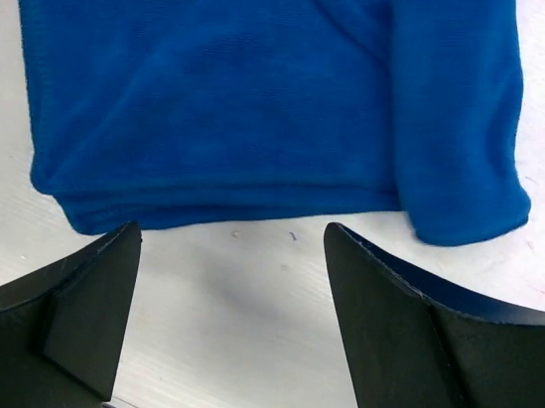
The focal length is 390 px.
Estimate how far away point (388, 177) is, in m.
0.19
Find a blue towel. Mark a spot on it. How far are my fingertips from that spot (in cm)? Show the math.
Where the fingertips would meet: at (231, 233), depth ~ 14.9 cm
Blue towel: at (214, 80), depth ~ 18.9 cm
Ahead = object depth - fingertip depth = 18.9 - 14.9 = 4.0 cm
Right of the fingertips ~ -0.8 cm
Down from the fingertips ~ -6.9 cm
Distance = sqrt(ahead**2 + right**2 + down**2) = sqrt(4.0**2 + (-0.8)**2 + (-6.9)**2) = 8.0 cm
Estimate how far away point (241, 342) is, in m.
0.22
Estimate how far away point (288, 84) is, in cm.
18.9
